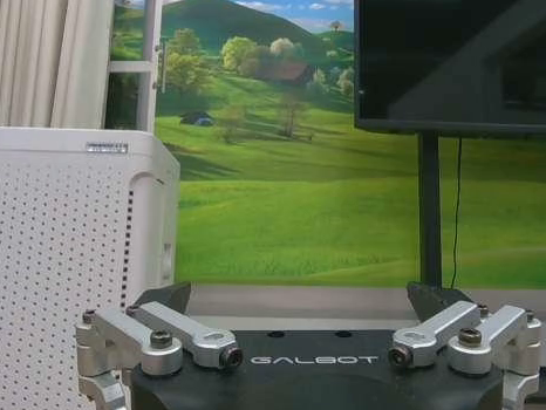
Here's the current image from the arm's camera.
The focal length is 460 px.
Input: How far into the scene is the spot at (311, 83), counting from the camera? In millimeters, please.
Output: 1318
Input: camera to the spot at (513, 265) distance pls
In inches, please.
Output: 49.6
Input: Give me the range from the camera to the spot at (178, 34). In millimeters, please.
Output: 1337
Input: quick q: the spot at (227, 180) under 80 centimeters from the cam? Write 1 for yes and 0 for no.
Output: 0
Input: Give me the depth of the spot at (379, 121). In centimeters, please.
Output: 103.6
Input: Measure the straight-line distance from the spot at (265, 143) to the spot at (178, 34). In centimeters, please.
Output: 41.8
